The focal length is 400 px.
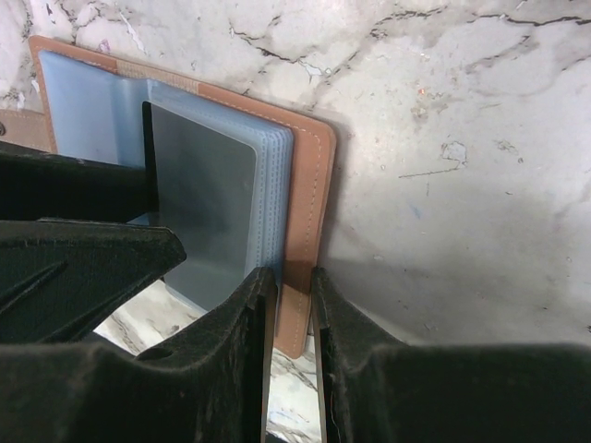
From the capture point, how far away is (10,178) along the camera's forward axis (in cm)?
14.9

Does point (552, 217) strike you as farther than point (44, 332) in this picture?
No

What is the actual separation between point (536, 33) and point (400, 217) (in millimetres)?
58

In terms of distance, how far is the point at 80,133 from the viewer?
0.601ft

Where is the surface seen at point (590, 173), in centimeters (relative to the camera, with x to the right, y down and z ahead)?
(6.9, -1.1, 9.1)

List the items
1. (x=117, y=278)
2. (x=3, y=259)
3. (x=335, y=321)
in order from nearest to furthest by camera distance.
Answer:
(x=335, y=321) → (x=3, y=259) → (x=117, y=278)

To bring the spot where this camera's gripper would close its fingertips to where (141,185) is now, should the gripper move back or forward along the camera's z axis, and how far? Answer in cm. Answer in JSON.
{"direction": "forward", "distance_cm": 2.1}

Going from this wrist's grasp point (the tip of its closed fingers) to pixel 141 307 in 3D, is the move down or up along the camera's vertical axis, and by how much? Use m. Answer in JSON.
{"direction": "down", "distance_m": 0.032}

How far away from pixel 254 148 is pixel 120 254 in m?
0.054

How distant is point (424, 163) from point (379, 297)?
51 mm

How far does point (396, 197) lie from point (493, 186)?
0.028 m

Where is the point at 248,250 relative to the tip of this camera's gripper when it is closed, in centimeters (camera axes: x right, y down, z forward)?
(-1.6, -0.9, 0.1)

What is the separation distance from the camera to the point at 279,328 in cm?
16.7

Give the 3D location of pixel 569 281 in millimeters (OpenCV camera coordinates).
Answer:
(72, 16, 103)

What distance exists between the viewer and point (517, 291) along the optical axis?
4.38 inches

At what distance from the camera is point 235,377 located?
71 millimetres

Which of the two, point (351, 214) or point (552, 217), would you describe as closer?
point (552, 217)

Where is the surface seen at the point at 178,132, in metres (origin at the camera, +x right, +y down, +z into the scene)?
(-0.043, -0.033, 0.150)

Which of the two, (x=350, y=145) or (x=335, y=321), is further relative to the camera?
(x=350, y=145)

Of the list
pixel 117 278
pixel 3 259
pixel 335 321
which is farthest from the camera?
pixel 117 278

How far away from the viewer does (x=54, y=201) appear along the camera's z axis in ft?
0.522

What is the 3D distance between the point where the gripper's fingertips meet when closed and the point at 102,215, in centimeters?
8.4

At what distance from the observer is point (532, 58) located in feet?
0.293

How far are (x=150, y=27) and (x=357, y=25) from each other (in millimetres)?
85

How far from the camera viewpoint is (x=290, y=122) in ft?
0.425

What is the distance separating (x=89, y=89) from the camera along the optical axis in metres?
0.171
